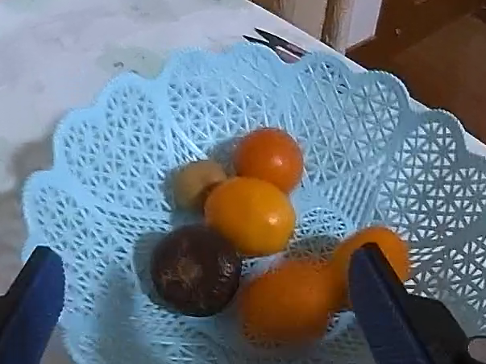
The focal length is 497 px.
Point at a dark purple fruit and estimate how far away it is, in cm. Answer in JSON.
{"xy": [196, 270], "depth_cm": 20.5}
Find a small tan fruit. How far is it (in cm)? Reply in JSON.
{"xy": [197, 184], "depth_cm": 25.1}
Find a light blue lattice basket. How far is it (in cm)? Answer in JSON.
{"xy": [437, 179], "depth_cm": 23.9}
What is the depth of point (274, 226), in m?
0.22
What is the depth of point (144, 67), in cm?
36.7
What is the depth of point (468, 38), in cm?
196.5
